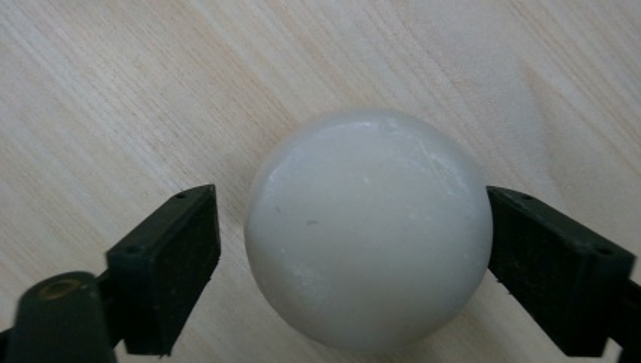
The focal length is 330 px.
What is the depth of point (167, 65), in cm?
11.3
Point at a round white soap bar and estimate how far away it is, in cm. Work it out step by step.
Position in the image: (368, 223)
Opposite edges: (281, 316), (453, 144)
Size in the image = √((453 − 281)² + (316 − 144)²) = 243 px
Real size ≈ 6.1 cm
Distance from the camera = focal length × real size / size in the image = 330 × 6.1 / 243 = 8.3 cm
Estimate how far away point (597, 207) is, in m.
0.115
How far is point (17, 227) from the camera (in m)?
0.119
